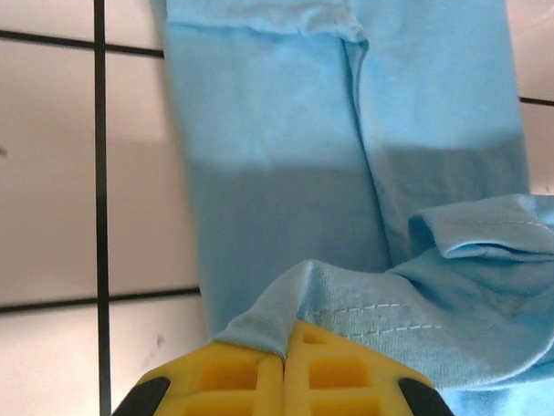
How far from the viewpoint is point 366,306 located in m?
0.104

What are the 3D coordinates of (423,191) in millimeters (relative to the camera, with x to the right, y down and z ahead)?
(77, -9, 189)

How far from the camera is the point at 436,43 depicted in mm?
203

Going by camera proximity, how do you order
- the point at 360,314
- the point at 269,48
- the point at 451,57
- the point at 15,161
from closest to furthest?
the point at 360,314, the point at 15,161, the point at 269,48, the point at 451,57

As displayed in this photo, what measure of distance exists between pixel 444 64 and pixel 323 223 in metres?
0.120

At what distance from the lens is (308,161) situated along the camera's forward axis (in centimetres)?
17.1

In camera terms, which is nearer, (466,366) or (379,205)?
(466,366)

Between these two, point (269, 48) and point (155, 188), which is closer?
point (155, 188)

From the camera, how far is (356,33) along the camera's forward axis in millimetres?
184

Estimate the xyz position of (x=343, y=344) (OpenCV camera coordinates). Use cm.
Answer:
(1.4, 2.9, 7.7)

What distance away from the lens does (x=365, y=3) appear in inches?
7.56

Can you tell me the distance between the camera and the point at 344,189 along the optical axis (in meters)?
0.176

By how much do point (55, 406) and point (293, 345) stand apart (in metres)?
0.104

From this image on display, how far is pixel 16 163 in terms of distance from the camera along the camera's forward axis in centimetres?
12.8

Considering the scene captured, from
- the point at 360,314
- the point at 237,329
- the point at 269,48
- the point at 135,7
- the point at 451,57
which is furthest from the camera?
the point at 451,57

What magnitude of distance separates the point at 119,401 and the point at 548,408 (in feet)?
0.525

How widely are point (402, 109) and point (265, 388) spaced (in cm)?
16.9

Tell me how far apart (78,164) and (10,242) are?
0.117 ft

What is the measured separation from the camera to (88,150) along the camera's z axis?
13.7 cm

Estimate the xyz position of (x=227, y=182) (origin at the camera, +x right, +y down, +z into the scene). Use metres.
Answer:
(-0.021, -0.011, 0.156)

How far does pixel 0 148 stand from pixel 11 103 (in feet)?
0.056

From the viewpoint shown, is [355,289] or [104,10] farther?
[104,10]

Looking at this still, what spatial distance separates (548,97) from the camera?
242mm
